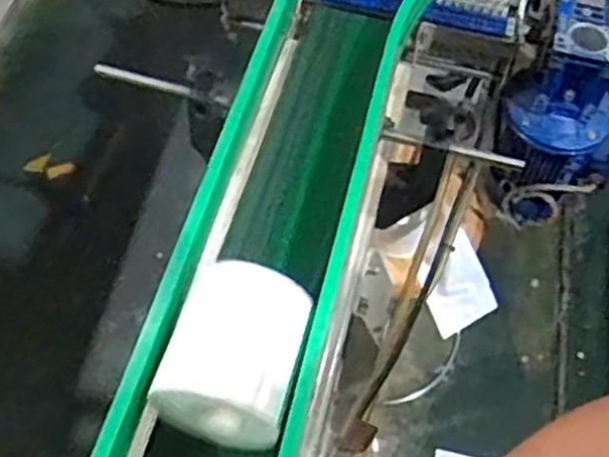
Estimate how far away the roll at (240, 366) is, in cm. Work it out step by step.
Endpoints: (269, 267), (204, 441)
Physical size ≈ 15.1 cm
Size in the image = sqrt((269 - 204)^2 + (441 - 267)^2) = 186 px
Focal length ≈ 770 px
Depth = focal length * physical size / size in the image = 770 * 15.1 / 186 = 62.5 cm
